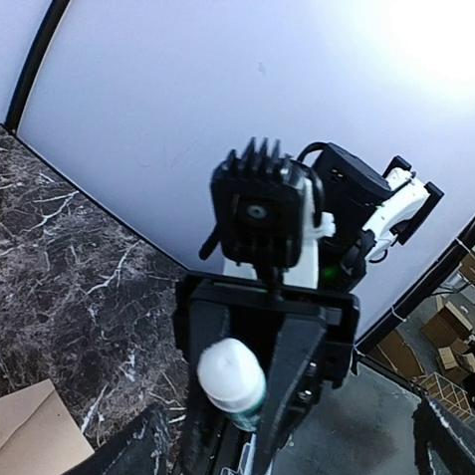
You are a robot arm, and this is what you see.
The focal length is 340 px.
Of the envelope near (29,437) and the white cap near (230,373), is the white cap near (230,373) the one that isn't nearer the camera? no
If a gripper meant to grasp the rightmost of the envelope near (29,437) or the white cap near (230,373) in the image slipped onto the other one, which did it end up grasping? the envelope
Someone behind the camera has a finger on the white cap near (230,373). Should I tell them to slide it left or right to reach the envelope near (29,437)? left
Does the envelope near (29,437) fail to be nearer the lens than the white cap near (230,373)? yes
